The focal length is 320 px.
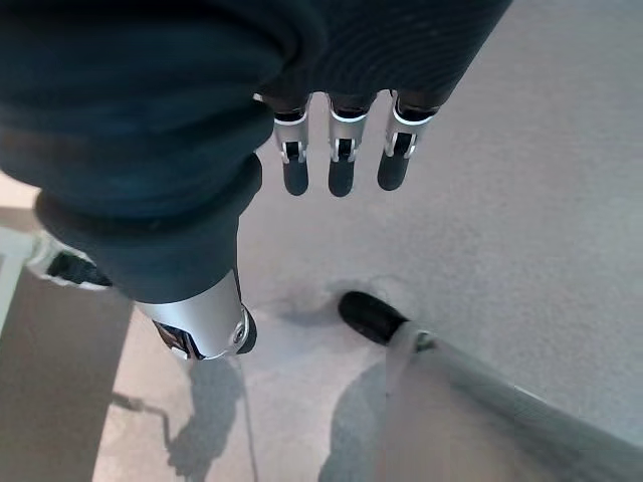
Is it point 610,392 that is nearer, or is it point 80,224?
point 80,224

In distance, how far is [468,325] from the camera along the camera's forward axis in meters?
0.56

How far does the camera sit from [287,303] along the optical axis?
60.2cm

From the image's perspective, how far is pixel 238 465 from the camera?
557 mm

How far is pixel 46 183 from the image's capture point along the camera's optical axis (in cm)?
6.6

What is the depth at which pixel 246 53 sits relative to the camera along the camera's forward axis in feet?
0.20

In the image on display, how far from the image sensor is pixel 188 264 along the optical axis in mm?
98

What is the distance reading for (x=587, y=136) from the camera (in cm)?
60.4

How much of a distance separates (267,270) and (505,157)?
508mm

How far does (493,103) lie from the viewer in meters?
0.64

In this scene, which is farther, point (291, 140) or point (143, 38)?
point (291, 140)

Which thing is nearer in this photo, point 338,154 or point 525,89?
point 338,154

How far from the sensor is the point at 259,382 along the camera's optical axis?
1.903 ft

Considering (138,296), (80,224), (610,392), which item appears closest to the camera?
(80,224)

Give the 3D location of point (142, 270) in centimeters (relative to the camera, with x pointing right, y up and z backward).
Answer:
(-4.8, -0.4, -9.2)

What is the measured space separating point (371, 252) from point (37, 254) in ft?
1.87

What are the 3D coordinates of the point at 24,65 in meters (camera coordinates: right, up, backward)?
(-0.042, 0.029, -0.047)

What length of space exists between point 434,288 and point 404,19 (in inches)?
22.13

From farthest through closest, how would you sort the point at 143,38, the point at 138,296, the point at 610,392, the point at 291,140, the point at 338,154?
the point at 610,392
the point at 338,154
the point at 291,140
the point at 138,296
the point at 143,38

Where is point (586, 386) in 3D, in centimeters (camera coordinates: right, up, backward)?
(45.9, -21.2, -51.8)

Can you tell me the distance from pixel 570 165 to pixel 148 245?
76.1cm

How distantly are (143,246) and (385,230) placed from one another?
56.3cm
